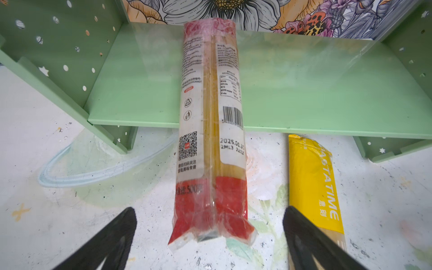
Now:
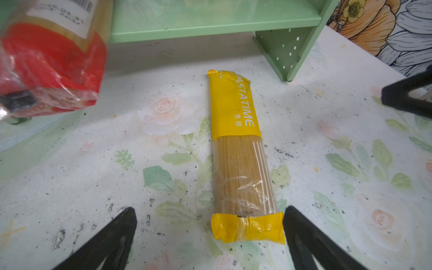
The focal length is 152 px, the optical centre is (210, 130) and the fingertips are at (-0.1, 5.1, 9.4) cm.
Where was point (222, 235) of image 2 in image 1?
out of view
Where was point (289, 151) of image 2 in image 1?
[365, 250]
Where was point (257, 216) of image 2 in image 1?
out of view
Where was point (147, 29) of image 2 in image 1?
[270, 126]
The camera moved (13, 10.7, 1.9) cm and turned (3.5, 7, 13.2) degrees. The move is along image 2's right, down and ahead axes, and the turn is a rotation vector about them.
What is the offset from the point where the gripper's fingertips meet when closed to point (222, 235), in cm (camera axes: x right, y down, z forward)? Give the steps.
In image 1: out of view, so can't triangulate
Estimated depth ≈ 17.1 cm
Right of the camera ≈ 1.3 cm
Down from the camera ≈ 11.1 cm
Offset = (right, down, depth) - fingertips = (1.3, 11.1, 17.1) - (-0.1, 5.1, 9.4) = (1.4, 6.0, 7.7) cm
Between the fingers? no
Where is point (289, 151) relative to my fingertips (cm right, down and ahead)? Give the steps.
In image 1: (365, 250)
Lens distortion: small
Corrected for the turn = (365, 250) rotated by (-3.5, -7, -13.2) degrees = (358, 216)
Shift in x = 358 - 289 = 69 px
Pixels from centre = 358 - 210 = 148 px
Depth = (focal length · move right - pixels from centre · move ahead) / shift = (152 · 13 - 148 · 1.9) / 69 = (1976 - 281.2) / 69 = 1694.8 / 69 = 24.6 cm
Right of the camera = (x - centre x) · depth / focal length = (289 - 210) · 24.6 / 152 = 12.8 cm
Down from the camera = (y - centre y) · depth / focal length = (151 - 130) · 24.6 / 152 = 3.4 cm
Offset = (right, down, depth) - fingertips = (12.8, 3.4, 24.6) - (-0.1, 5.1, 9.4) = (12.9, -1.7, 15.2) cm
Between the fingers? no
